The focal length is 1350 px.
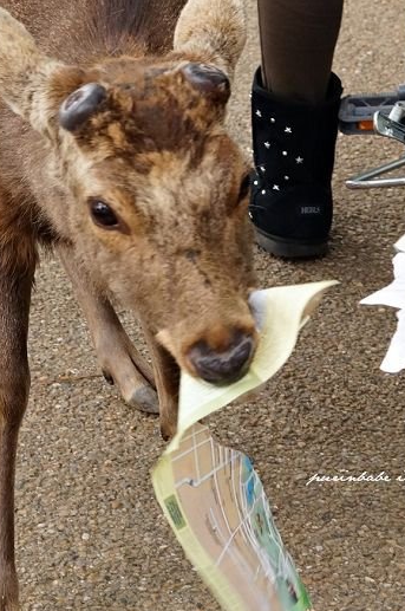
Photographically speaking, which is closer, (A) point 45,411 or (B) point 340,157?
(A) point 45,411

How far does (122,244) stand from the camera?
97.3 inches

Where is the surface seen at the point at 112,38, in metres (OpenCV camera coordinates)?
(-0.20, -0.59, 2.96)

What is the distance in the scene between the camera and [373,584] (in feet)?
11.5

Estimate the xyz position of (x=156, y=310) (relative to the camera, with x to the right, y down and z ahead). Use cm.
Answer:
(-8, 1, 241)

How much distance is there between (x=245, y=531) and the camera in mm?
2334

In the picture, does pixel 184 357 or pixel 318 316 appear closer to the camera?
pixel 184 357

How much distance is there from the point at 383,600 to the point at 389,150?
2.17 metres

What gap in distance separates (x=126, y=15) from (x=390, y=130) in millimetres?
1156

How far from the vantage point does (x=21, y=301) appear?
3340mm

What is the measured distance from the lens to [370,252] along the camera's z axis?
454 centimetres

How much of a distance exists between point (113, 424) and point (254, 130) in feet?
3.25

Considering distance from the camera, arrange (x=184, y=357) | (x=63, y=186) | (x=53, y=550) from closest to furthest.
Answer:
(x=184, y=357) → (x=63, y=186) → (x=53, y=550)

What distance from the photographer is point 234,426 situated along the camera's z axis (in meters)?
4.00

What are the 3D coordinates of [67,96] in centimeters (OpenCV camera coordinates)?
(-26, -40, 258)

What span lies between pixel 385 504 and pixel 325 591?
0.35 metres

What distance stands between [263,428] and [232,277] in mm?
1655

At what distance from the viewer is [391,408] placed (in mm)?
4003

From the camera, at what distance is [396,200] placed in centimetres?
482

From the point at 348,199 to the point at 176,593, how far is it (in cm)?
181

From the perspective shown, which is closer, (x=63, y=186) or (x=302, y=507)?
(x=63, y=186)

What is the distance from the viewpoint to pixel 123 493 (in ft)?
12.6

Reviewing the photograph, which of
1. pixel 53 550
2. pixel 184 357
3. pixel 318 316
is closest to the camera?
pixel 184 357
